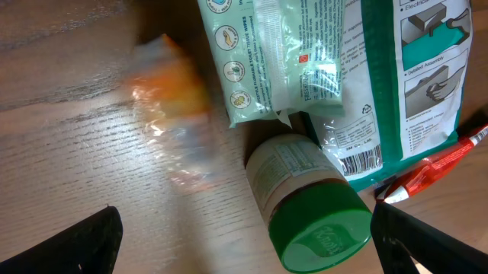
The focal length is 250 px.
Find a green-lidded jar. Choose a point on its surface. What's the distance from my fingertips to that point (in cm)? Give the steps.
Where the fingertips would meet: pixel (241, 226), depth ≈ 9.5 cm
Green-lidded jar: pixel (316, 213), depth ≈ 14.2 cm
Ahead = object depth − fingertip depth = 14.2 − 9.5 = 4.7 cm
Right of the fingertips ≈ 4.3 cm
Down from the fingertips ≈ 1.0 cm
Distance = √(ahead² + right² + down²) = √(4.7² + 4.3² + 1.0²) = 6.4 cm
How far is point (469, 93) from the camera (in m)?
0.24
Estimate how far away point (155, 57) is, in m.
0.15
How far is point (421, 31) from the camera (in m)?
0.16
